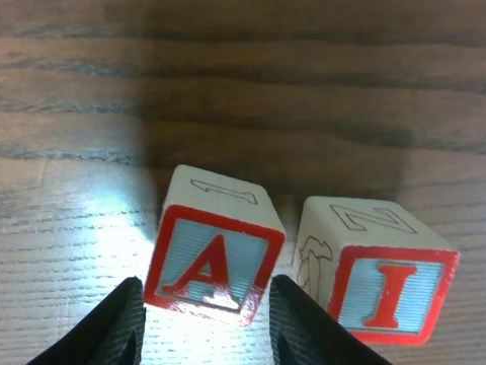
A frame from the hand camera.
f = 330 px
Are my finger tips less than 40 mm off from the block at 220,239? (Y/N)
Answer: Y
